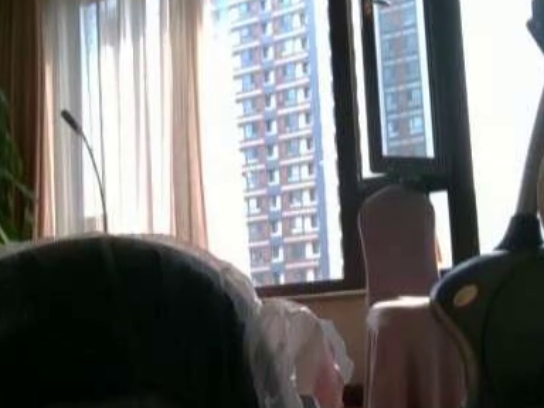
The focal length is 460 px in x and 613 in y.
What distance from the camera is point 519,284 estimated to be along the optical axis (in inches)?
63.32

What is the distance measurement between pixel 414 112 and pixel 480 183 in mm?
474

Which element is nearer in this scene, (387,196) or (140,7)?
(387,196)

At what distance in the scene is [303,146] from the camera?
9.547 feet

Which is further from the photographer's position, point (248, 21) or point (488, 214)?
point (248, 21)

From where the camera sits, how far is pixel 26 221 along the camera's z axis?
2.646 metres

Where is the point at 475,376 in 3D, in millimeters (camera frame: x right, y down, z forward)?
(715, 457, 1621)

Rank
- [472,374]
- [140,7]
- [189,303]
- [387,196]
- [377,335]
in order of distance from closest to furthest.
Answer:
[189,303], [472,374], [377,335], [387,196], [140,7]

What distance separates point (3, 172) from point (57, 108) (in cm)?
77.3

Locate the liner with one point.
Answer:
[292, 344]

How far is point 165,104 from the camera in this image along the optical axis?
292.7 cm

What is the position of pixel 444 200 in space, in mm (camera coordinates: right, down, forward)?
(980, -9, 2695)

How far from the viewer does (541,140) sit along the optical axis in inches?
66.41

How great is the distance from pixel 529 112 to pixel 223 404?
278.9cm

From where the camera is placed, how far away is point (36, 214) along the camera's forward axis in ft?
9.063

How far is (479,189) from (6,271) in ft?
8.969

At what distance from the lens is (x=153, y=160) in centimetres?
291.1

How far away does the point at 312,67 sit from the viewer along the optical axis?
2.958 m
